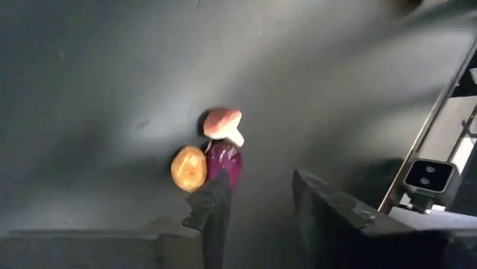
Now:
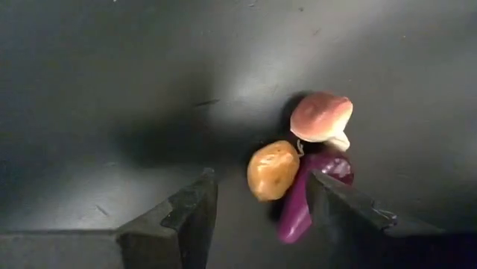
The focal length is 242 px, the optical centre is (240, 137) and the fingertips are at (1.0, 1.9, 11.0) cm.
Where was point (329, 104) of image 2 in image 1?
[225, 114]
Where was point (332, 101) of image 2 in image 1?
[227, 112]
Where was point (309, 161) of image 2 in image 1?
[210, 153]
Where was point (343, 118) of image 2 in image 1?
[235, 122]
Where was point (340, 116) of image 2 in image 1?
[233, 121]
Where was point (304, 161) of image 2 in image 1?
[207, 153]
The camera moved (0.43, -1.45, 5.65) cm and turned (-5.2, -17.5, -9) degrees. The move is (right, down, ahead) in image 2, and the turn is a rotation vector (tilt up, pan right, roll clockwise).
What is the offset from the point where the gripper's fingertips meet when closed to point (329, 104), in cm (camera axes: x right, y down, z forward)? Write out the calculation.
In image 1: (225, 114)
Lens distortion: small
Without the rotation = (225, 114) rotated by (5.2, 17.5, 9) degrees = (306, 94)
Disparity in x = 306 - 329 = -23 px
Pixels from centre = 306 - 240 = 66 px
Depth = (focal length · move right - pixels from centre · move ahead) / disparity = (242 · 0.43 - 66 · 5.65) / (-23) = (104.06 - 372.9) / (-23) = -268.84 / (-23) = 11.7 cm
Right of the camera = (x - centre x) · depth / focal length = (329 - 240) · 11.7 / 242 = 4.3 cm
Down from the camera = (y - centre y) · depth / focal length = (104 - 137) · 11.7 / 242 = -1.6 cm
Offset = (right, down, depth) - fingertips = (4.3, -1.6, 11.7) - (1.0, 1.9, 11.0) = (3.3, -3.5, 0.7) cm
Would closing now pinch that exact spot? no
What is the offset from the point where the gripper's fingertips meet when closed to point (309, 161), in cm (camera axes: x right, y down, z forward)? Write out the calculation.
In image 1: (210, 153)
Lens distortion: small
Without the rotation = (210, 153) rotated by (5.2, 17.5, 9) degrees = (284, 132)
Disparity in y = 132 - 161 = -29 px
Pixels from centre = 132 - 137 = -5 px
Depth = (focal length · move down - pixels from centre · move ahead) / disparity = (242 · (-1.45) - (-5) · 5.65) / (-29) = (-350.9 - (-28.25)) / (-29) = -322.65 / (-29) = 11.1 cm
Right of the camera = (x - centre x) · depth / focal length = (309 - 240) · 11.1 / 242 = 3.2 cm
Down from the camera = (y - centre y) · depth / focal length = (161 - 137) · 11.1 / 242 = 1.1 cm
Offset = (right, down, depth) - fingertips = (3.2, 1.1, 11.1) - (1.0, 1.9, 11.0) = (2.2, -0.8, 0.1) cm
Would closing now pinch that exact spot? maybe
